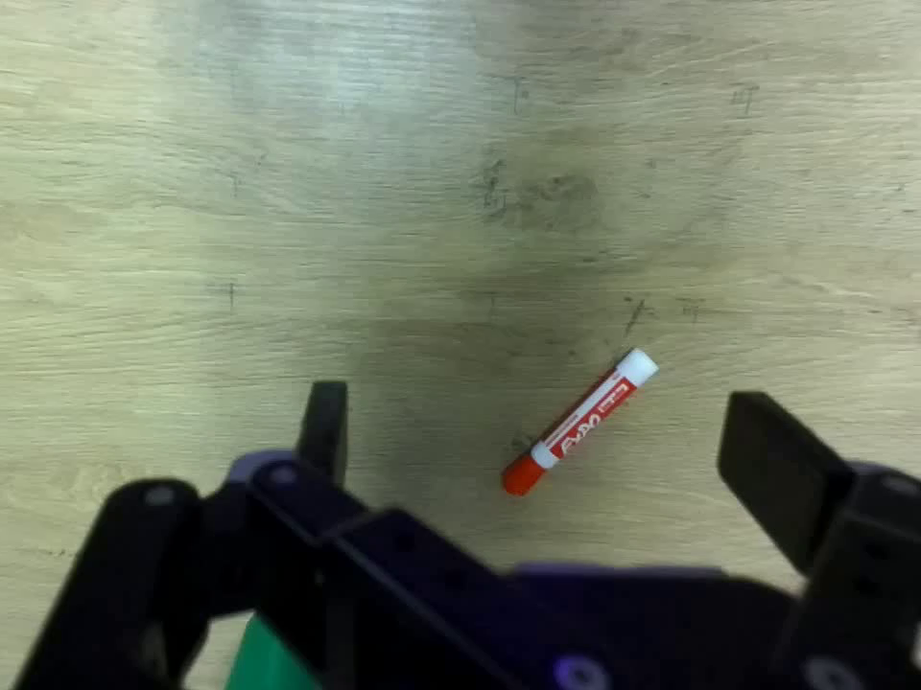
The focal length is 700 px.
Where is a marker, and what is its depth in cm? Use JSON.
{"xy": [580, 422], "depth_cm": 43.6}
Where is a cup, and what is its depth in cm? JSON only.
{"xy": [269, 661], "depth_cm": 44.3}
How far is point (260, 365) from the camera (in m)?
0.425
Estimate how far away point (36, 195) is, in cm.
38.8
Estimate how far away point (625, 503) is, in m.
0.464
